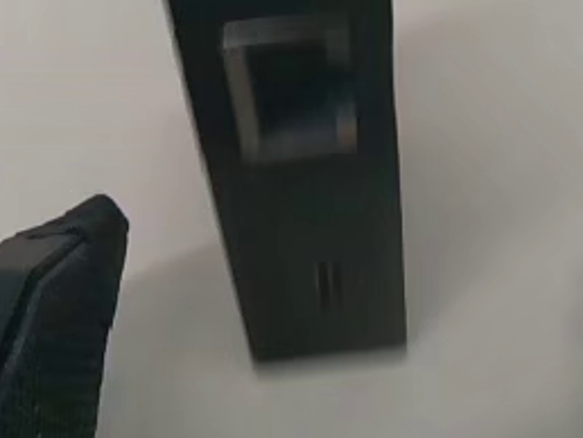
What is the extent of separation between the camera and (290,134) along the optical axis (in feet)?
0.28

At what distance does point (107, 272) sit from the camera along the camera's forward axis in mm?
99

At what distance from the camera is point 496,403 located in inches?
4.07

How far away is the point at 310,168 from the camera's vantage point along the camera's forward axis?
88mm

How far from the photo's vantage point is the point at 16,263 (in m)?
0.08

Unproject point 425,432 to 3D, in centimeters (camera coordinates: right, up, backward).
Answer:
(1.5, -2.4, -10.3)

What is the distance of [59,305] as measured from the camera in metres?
0.08

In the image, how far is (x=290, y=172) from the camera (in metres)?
0.09

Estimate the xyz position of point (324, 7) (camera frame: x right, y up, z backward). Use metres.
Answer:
(0.003, 0.019, -0.078)

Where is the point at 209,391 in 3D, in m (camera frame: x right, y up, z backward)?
(-0.010, -0.021, -0.109)

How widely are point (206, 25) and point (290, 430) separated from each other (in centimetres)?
5.0

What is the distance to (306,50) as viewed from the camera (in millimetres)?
81

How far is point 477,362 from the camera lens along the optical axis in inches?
4.22

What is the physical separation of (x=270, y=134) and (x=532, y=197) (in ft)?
0.17
